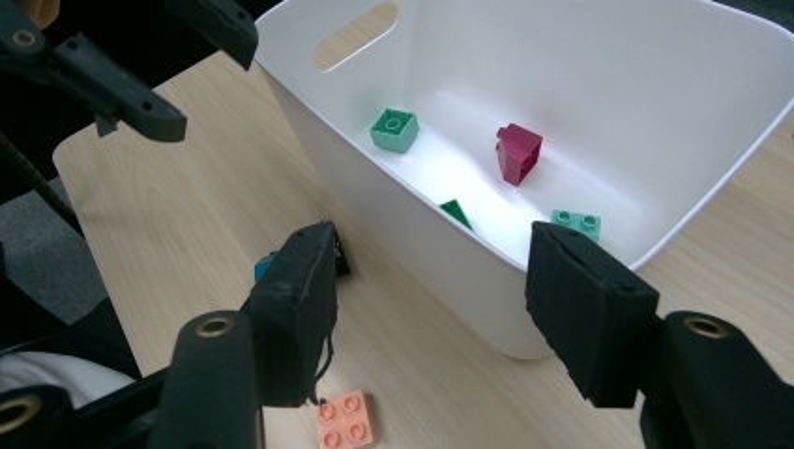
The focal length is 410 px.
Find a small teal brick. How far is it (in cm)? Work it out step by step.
Pixel: (396, 128)
Endpoints: (373, 126), (416, 134)
Span in pixels = sqrt((416 - 373)**2 + (134 - 126)**2) = 44 px
Actual span ~ 3.9 cm
Distance from the camera = focal length * actual span / span in pixels = 410 * 3.9 / 44 = 36.3 cm
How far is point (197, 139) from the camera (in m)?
0.43
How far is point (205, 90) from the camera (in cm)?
46.9
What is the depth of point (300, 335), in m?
0.07
